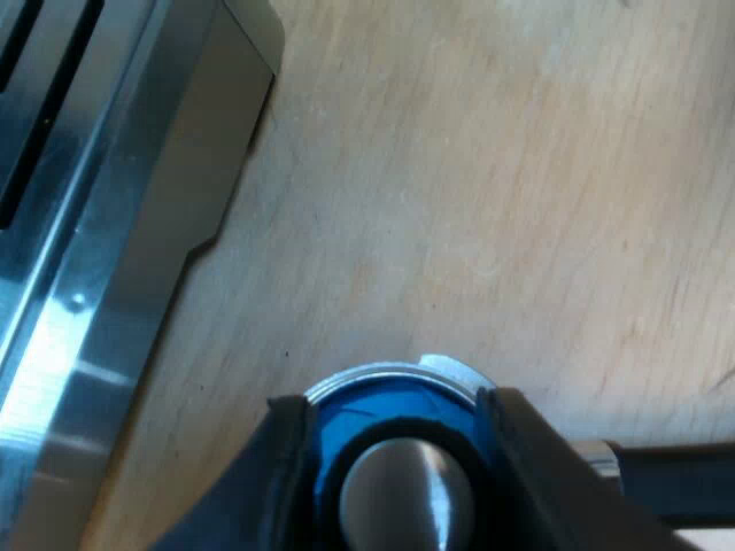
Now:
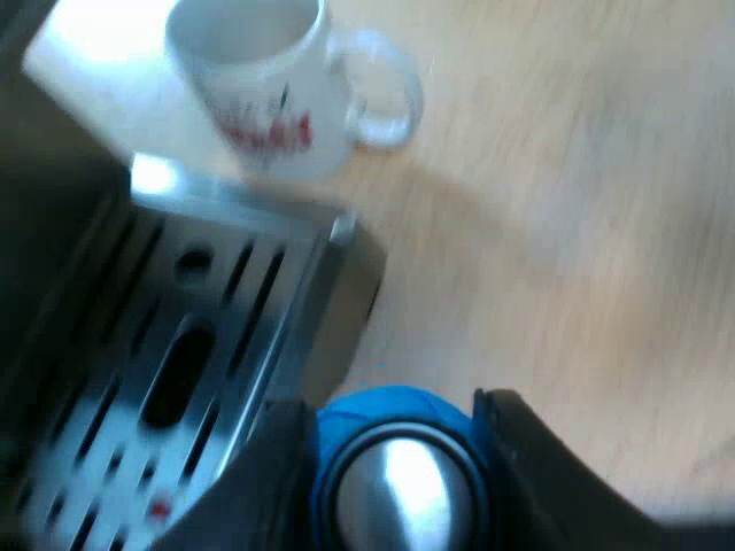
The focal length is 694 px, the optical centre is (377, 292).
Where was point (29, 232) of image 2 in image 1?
out of view
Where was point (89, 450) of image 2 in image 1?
out of view
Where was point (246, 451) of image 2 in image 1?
on the gripper
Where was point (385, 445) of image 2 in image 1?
moved
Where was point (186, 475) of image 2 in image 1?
out of view
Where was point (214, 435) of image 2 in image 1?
out of view
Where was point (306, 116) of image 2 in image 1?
out of view
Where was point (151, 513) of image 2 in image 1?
out of view
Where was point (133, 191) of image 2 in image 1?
out of view
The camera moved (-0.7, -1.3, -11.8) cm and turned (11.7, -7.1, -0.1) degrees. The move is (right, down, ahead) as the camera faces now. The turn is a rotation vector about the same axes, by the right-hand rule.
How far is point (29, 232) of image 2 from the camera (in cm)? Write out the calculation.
Match in image 1: out of view, so can't triangulate
Depth: about 29.5 cm
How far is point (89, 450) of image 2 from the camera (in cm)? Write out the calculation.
Match in image 1: out of view, so can't triangulate
Depth: about 29.1 cm
